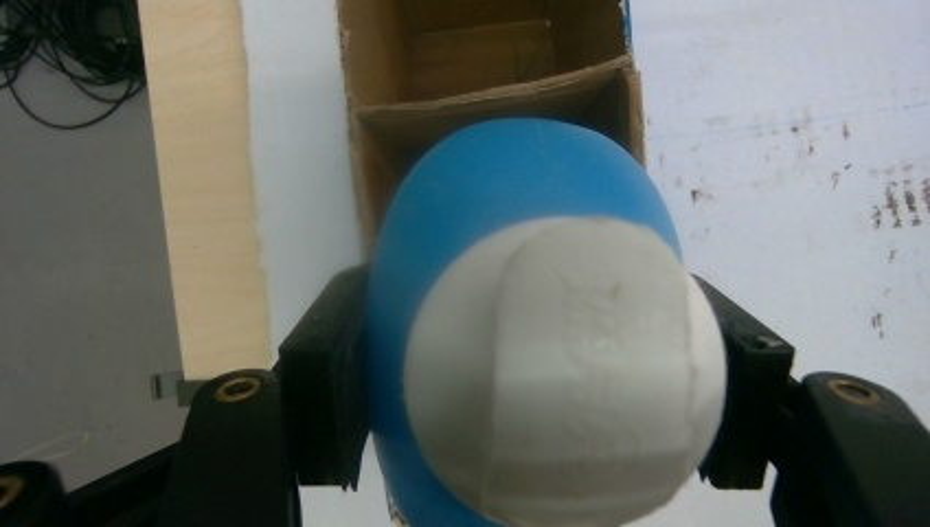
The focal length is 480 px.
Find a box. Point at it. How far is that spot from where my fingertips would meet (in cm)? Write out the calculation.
Where the fingertips would meet: pixel (508, 291), depth ≈ 11.2 cm
Box: pixel (457, 62), depth ≈ 31.8 cm
Ahead = object depth - fingertip depth = 31.8 - 11.2 = 20.6 cm
Right of the fingertips ≈ -1.5 cm
Down from the fingertips ≈ -14.1 cm
Distance = √(ahead² + right² + down²) = √(20.6² + (-1.5)² + (-14.1)²) = 25.0 cm
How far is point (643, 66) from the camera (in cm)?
31.5
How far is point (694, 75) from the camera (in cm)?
31.3
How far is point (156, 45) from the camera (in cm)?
34.7
